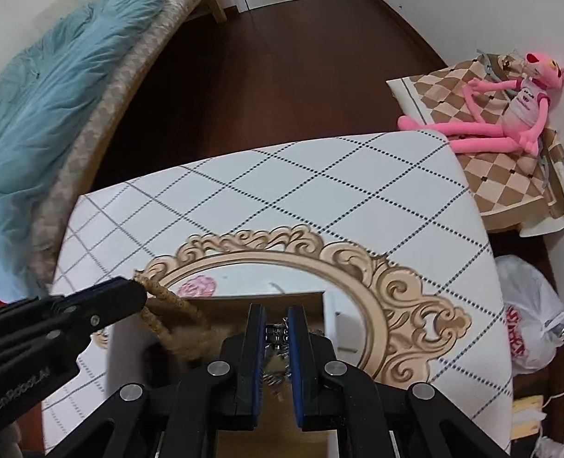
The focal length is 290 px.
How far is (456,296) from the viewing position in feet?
0.71

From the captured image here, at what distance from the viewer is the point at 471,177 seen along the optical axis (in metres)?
0.51

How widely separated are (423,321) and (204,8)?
238.5 centimetres

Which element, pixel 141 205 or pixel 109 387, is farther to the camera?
pixel 141 205

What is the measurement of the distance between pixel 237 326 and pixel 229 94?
47.28 inches

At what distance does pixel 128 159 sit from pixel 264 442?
4.177 ft

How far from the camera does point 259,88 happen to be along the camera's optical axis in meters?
1.15

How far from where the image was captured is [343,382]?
0.07 metres

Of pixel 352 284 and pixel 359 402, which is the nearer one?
pixel 359 402

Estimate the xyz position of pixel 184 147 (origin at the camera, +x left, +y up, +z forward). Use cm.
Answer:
(39.2, 33.1, 107.3)

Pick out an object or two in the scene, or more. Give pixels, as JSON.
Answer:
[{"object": "thin silver chain", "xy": [276, 334]}]

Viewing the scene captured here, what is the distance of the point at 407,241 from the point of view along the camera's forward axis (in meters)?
0.25

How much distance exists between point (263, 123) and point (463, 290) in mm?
962

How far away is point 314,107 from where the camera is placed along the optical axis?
3.335 ft

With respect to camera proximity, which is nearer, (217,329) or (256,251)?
(217,329)

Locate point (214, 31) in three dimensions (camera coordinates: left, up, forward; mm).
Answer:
(475, 1428, 1649)

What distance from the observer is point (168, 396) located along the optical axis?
2.64 inches

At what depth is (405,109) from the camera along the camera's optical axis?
0.63 m
